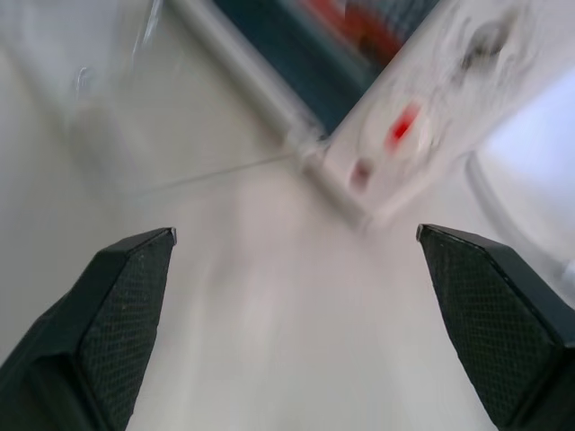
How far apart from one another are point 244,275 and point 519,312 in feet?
0.460

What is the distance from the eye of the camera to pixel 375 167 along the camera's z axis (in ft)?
0.725

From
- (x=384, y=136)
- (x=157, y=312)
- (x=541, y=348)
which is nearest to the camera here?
(x=541, y=348)

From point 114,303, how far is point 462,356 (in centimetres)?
7.5

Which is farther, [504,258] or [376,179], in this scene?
[376,179]

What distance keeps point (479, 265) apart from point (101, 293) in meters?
0.074

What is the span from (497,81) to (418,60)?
1.63 inches

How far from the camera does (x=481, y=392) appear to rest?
0.239ft

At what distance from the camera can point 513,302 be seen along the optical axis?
0.064m

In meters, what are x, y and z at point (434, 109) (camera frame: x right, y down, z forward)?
(0.084, -0.059, 0.195)

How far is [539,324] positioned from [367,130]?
0.578 feet

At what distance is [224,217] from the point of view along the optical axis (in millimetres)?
207

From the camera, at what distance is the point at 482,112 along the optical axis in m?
0.183

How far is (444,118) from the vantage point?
19.3 cm

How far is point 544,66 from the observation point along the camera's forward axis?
164 mm

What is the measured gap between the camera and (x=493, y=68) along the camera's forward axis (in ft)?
0.575

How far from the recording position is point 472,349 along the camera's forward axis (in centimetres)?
7.6

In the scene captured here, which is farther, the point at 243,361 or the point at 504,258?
the point at 243,361

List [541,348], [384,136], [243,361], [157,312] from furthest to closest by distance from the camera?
1. [384,136]
2. [243,361]
3. [157,312]
4. [541,348]

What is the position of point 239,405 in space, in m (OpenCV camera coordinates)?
(-0.018, 0.076, 0.141)

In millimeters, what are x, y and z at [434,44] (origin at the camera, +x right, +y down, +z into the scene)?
(81, -92, 188)
